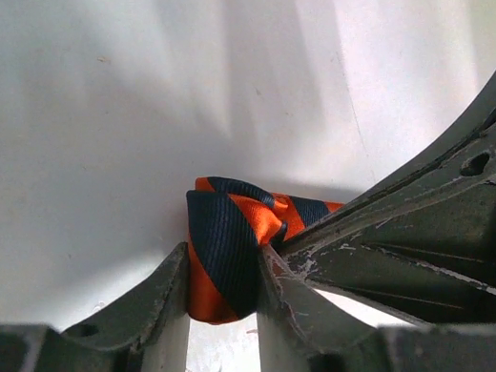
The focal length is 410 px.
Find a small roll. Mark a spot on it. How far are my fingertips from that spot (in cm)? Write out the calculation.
Where the fingertips would meet: pixel (223, 250), depth ≈ 14.9 cm
Small roll: pixel (233, 249), depth ≈ 12.2 cm
Forward = object depth − fingertip depth = 12.2 − 14.9 = -2.7 cm
Right of the fingertips ≈ 0.3 cm
Down from the fingertips ≈ -0.3 cm
Straight-line distance = √(forward² + right² + down²) = √((-2.7)² + 0.3² + (-0.3)²) = 2.7 cm
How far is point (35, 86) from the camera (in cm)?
12.4
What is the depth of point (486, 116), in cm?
13.3
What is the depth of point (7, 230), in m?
0.120
